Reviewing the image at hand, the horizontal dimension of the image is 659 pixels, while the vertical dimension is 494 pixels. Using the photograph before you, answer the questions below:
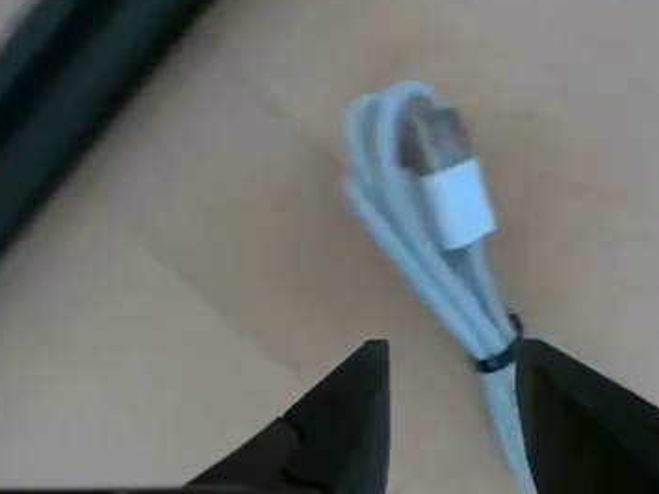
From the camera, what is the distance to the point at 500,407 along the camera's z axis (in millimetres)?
144

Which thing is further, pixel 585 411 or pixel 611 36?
pixel 611 36

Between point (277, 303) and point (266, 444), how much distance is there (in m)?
0.09

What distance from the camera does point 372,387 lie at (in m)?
0.08

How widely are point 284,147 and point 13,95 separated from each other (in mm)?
57

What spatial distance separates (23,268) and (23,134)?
0.127 feet

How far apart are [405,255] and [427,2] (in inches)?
2.24

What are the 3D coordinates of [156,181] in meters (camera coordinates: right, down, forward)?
(-0.041, -0.016, 0.150)

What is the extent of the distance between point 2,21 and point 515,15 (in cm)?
11.2

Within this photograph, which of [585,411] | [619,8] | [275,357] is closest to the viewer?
[585,411]

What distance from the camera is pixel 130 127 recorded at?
147mm

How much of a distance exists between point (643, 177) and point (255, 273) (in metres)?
0.10

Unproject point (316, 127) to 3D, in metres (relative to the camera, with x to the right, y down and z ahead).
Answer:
(-0.003, -0.028, 0.142)

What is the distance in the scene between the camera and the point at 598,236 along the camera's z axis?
5.52 inches

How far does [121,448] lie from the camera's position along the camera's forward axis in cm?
16.8

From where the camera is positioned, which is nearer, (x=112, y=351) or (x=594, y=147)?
(x=594, y=147)

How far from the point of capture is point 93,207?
15.3cm

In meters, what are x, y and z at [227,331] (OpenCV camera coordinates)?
(-0.026, 0.022, 0.157)

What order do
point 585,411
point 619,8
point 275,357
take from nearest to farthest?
point 585,411
point 619,8
point 275,357

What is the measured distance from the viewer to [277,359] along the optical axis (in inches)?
6.17

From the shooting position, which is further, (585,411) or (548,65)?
(548,65)

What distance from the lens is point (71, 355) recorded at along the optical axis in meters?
0.16

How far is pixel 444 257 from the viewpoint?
0.13 m
